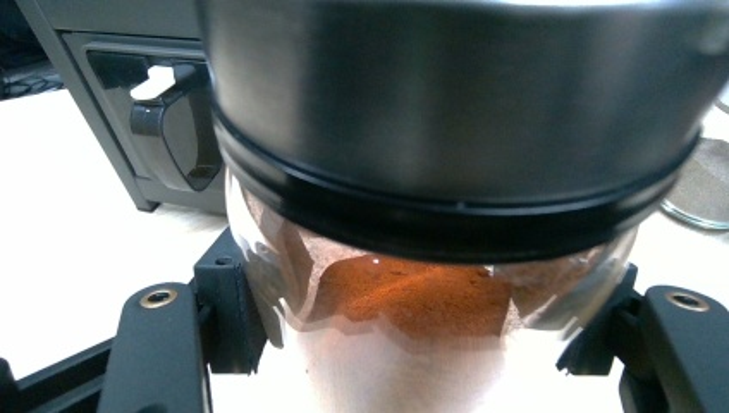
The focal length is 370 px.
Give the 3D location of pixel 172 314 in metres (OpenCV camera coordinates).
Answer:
(-0.034, 0.019, 0.066)

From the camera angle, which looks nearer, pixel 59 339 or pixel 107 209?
pixel 59 339

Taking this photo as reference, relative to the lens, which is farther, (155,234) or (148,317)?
(155,234)

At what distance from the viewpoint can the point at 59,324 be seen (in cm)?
19.2

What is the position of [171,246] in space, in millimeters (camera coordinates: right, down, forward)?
(-119, 26, 230)

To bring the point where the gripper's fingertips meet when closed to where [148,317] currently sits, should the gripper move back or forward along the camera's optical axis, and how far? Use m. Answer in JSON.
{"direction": "back", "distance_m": 0.048}

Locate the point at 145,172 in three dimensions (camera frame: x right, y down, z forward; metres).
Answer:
(-0.140, -0.021, 0.238)

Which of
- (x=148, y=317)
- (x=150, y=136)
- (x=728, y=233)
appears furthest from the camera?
(x=728, y=233)

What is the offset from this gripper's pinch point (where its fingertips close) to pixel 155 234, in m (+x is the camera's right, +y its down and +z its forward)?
(-0.145, 0.012, 0.127)

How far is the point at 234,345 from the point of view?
0.076 m

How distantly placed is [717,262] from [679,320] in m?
0.235

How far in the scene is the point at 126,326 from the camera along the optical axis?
0.063 metres

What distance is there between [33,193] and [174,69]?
177 millimetres

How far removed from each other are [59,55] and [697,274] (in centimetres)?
38.1

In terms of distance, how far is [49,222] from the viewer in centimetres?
24.3

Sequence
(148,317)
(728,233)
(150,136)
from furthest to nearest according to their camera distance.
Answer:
(728,233) → (150,136) → (148,317)

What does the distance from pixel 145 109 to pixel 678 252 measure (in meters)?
0.318

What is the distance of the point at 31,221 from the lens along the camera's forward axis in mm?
244

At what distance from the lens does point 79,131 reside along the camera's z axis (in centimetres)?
32.6

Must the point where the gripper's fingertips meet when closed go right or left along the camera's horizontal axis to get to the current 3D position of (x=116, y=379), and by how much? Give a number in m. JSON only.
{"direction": "left", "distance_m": 0.046}

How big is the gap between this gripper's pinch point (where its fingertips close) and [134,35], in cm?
16.6

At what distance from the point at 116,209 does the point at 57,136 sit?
127 millimetres

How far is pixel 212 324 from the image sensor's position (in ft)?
0.242

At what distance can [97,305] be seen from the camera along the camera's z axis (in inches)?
7.88

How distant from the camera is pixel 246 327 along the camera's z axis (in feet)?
0.249

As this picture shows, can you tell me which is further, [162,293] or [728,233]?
[728,233]

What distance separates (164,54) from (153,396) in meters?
0.171
